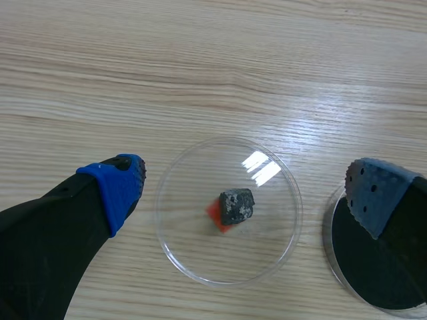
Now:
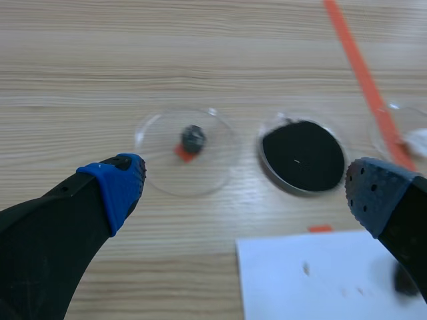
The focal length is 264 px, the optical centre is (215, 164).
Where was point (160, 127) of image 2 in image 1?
[193, 170]
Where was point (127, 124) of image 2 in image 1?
[148, 159]
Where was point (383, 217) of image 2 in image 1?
on the gripper
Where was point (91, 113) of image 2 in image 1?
[102, 135]
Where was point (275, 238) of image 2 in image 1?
out of view
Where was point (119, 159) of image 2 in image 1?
on the gripper
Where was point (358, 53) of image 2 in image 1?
out of view
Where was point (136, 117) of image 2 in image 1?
[162, 149]
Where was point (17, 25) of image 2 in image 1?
out of view
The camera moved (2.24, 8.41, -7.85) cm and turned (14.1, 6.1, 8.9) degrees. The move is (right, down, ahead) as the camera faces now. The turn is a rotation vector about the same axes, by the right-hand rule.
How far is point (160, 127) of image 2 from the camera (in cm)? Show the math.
In image 1: (193, 170)
Lens distortion: small
Without the rotation = (193, 170) rotated by (-14.1, -6.1, -8.9) degrees = (169, 243)
Disparity in y = 243 − 127 = 116 px
Pixels from centre = 243 − 164 = 79 px
Depth = (focal length × move down − pixels from centre × move ahead) ÷ disparity = (264 × 8.41 − 79 × (-7.85)) ÷ 116 = (2220.24 − (-620.15)) ÷ 116 = 2840.39 ÷ 116 = 24.5 cm
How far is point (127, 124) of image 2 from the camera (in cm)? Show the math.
In image 1: (148, 159)
Lens distortion: small
Without the rotation = (148, 159) rotated by (-14.1, -6.1, -8.9) degrees = (120, 239)
Disparity in y = 239 − 124 = 115 px
Pixels from centre = 239 − 164 = 75 px
Depth = (focal length × move down − pixels from centre × move ahead) ÷ disparity = (264 × 8.41 − 75 × (-7.85)) ÷ 115 = (2220.24 − (-588.75)) ÷ 115 = 2808.99 ÷ 115 = 24.4 cm
